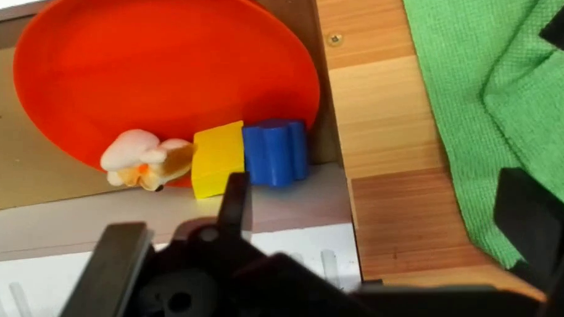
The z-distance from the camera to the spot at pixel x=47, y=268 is 11.7 inches.
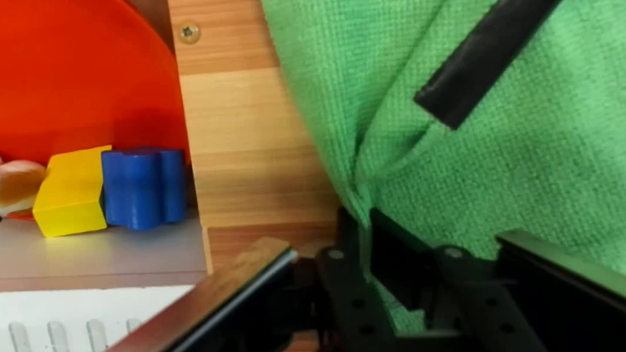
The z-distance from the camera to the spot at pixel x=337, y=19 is 5.6 inches.
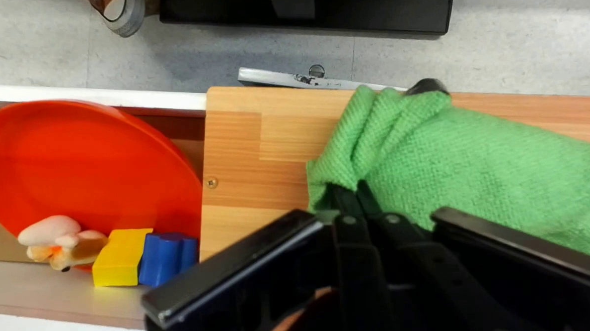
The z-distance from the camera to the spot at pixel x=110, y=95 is 10.3 inches.
